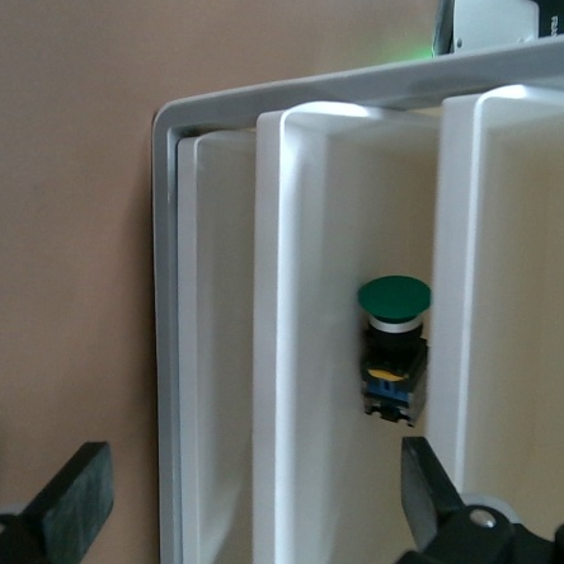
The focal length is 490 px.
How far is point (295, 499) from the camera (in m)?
0.22
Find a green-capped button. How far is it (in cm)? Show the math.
Position in the image: (395, 348)
Endpoints: (393, 276), (393, 421)
Size in the image = 421 - 276 = 145 px
Physical size ≈ 7.8 cm
Depth = focal length × physical size / size in the image = 490 × 7.8 / 145 = 26.4 cm
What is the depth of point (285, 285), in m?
0.20
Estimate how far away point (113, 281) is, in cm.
23.6
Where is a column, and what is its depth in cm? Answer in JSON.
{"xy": [217, 335], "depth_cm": 25.5}
